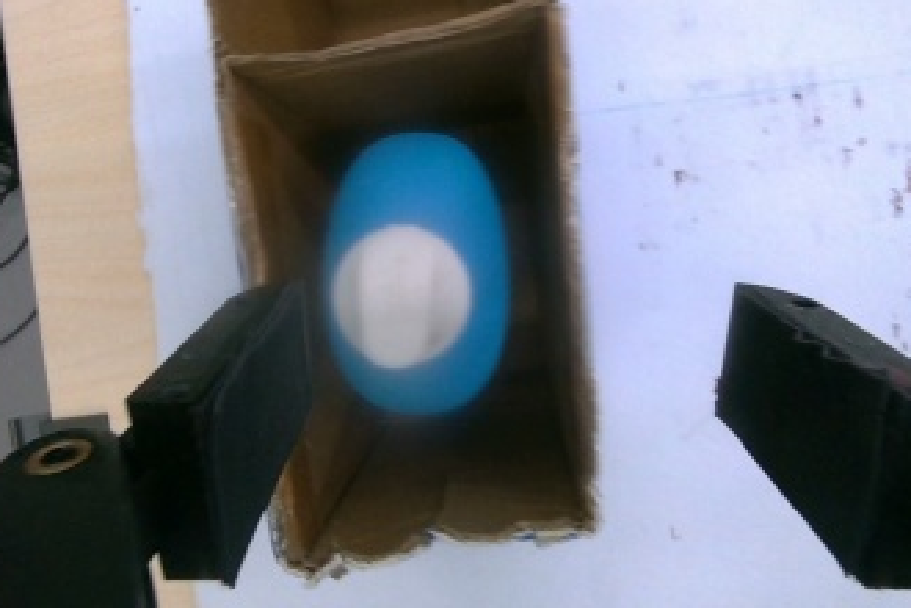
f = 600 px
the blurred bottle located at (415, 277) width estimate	5.0 centimetres
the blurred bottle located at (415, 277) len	7.9 centimetres
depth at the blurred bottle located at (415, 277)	13.9 centimetres
